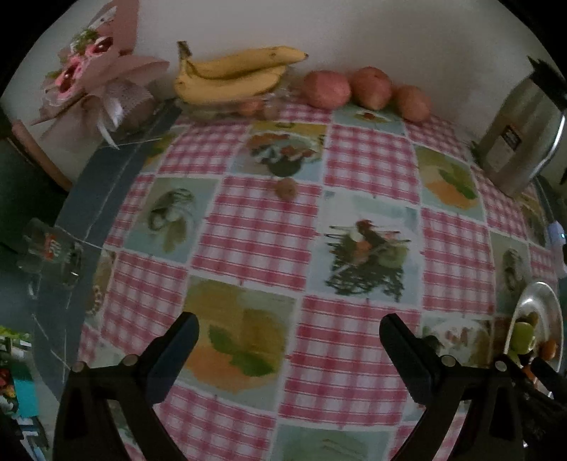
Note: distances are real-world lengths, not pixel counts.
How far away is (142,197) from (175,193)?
63 millimetres

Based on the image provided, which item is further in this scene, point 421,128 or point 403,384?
point 421,128

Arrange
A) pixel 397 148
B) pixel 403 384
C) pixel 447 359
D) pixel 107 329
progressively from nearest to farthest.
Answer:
pixel 447 359 < pixel 403 384 < pixel 107 329 < pixel 397 148

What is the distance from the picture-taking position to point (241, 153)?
269mm

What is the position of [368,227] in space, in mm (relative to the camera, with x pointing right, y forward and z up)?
(86, 221, 24)

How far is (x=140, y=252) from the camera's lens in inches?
9.02

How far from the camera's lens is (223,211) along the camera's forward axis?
0.240 m

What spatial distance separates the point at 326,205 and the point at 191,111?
272mm

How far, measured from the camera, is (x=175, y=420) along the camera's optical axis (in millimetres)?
154

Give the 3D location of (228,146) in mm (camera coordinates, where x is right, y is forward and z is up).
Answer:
(-84, 277, 146)

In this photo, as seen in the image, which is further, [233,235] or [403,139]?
[403,139]

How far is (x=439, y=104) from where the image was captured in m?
0.274

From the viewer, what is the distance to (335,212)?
23.0 centimetres

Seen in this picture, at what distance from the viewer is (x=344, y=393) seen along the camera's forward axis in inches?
6.44

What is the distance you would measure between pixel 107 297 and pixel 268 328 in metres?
0.222

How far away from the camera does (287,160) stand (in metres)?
0.258

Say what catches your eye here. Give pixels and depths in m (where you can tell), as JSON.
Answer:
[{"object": "dark plum", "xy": [537, 350]}, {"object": "small brown fruit", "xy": [286, 187], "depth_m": 0.241}, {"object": "wrapped bouquet", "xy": [95, 81]}]

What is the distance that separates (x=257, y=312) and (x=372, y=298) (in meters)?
0.111
